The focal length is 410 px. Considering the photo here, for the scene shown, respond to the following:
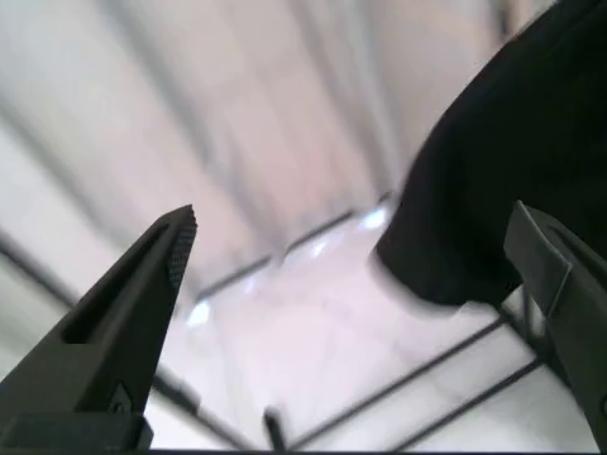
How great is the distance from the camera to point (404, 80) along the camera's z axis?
135.7 cm

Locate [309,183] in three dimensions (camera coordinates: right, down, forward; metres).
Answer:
(0.023, -0.161, 1.526)

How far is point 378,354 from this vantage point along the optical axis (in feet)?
3.901

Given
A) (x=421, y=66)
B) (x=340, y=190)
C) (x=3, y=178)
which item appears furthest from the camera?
(x=340, y=190)

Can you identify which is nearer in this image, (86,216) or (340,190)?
(86,216)

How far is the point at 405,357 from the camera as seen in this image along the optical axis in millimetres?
1152

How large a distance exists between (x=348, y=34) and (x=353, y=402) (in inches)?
41.13

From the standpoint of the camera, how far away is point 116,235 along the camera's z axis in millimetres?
1360

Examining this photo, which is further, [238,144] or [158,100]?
[238,144]

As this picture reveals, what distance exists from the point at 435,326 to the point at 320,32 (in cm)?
91.3

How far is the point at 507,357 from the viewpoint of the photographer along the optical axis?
1.045 m

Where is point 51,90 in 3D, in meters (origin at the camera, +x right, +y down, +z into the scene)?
(-0.644, -0.351, 1.072)

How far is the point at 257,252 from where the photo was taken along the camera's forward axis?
62.85 inches

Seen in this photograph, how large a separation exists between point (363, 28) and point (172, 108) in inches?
23.64

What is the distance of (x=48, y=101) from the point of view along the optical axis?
1086 millimetres

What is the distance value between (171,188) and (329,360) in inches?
28.95

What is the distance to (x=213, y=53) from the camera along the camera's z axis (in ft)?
3.811

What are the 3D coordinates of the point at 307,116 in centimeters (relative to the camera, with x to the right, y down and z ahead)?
(1.6, -36.4, 135.7)

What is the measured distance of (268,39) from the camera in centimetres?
117.7

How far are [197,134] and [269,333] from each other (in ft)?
2.240

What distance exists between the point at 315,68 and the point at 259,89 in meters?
0.180

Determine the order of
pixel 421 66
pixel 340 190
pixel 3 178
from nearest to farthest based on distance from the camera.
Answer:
pixel 3 178, pixel 421 66, pixel 340 190

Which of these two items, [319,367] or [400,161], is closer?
[319,367]
